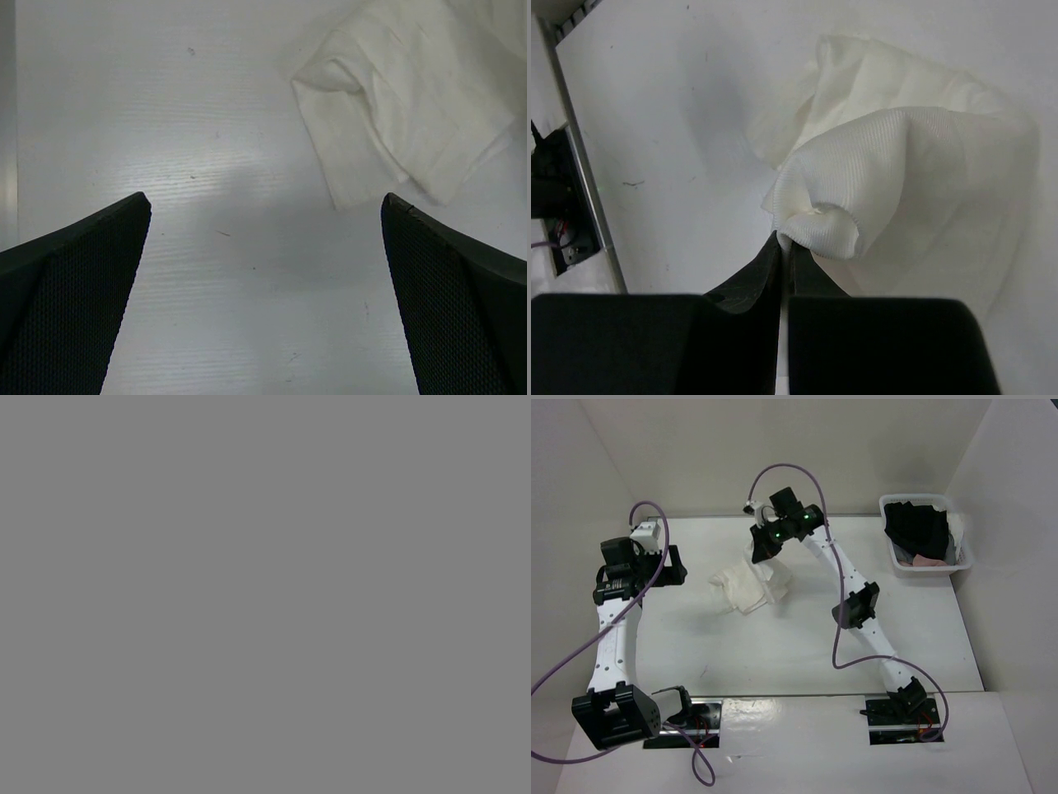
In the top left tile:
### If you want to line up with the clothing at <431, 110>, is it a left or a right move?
Right.

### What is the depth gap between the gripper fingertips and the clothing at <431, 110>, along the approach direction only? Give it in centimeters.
About 19.8 cm.

